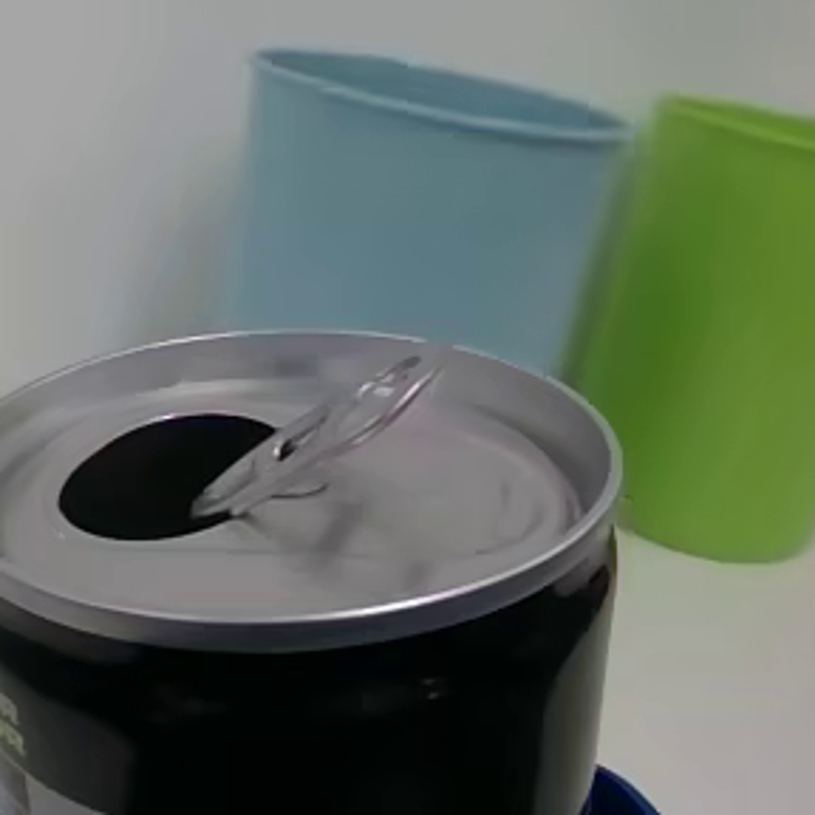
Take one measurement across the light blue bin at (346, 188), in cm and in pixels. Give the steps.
Physical size ≈ 14.7 cm
Edge pixels: (243, 182), (599, 235)
Apparent size = sqrt((599 - 243)^2 + (235 - 182)^2) = 360 px
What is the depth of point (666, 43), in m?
0.627
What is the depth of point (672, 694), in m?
0.482
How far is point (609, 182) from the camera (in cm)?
44.7
